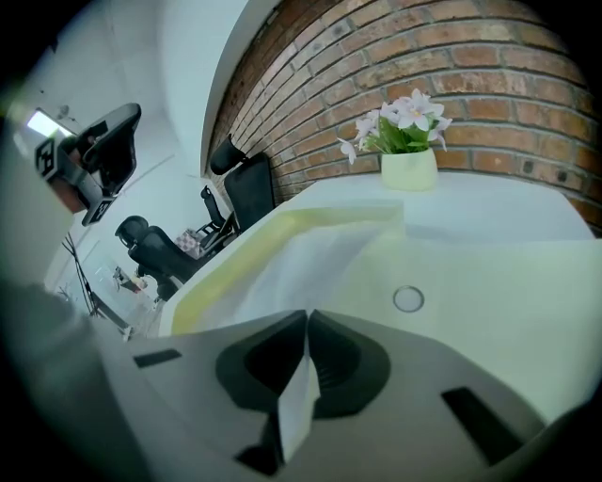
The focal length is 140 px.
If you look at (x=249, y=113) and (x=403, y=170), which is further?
(x=249, y=113)

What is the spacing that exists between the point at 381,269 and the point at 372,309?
0.049 m

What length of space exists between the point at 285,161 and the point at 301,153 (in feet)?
0.443

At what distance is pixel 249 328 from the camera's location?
2.80 inches

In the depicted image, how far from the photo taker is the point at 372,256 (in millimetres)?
170

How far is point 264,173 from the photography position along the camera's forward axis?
2.478 feet

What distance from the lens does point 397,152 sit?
25.0 cm

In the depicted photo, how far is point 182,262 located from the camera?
83.2cm

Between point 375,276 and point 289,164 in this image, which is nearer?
point 375,276

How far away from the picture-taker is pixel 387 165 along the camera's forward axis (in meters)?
0.264

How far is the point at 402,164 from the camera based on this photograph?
9.09 inches

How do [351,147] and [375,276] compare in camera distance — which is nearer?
[375,276]

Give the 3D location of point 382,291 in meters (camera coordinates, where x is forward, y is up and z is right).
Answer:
(0.131, -0.054, 0.081)

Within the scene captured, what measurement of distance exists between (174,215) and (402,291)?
10.477 feet

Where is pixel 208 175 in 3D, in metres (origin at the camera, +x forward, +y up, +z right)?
(2.316, 1.251, -1.872)

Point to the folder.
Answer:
(489, 283)

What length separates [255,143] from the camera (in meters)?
0.741

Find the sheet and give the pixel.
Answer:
(293, 259)

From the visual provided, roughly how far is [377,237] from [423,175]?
0.593 feet
